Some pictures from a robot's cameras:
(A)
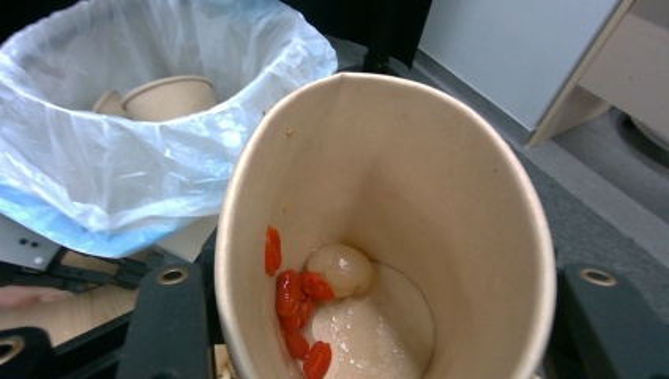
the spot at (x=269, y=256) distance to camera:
4 inches.
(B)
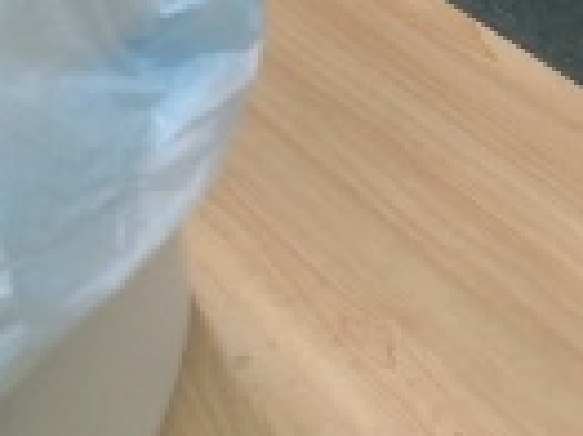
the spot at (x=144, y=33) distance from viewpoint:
9 inches.
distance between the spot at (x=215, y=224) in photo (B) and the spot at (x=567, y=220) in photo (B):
6 inches.
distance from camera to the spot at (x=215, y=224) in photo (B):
18 inches.
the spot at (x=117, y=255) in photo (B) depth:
9 inches.
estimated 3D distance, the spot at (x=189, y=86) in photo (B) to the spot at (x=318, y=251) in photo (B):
8 inches.
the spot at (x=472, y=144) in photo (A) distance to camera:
4 inches.
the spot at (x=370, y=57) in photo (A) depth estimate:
65 inches.
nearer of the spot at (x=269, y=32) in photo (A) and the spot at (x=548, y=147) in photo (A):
The spot at (x=269, y=32) in photo (A).
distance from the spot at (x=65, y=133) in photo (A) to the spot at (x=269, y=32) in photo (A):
7 inches.
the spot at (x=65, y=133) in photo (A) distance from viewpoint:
8 inches.
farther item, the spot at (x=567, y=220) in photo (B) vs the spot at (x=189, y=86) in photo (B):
The spot at (x=567, y=220) in photo (B).
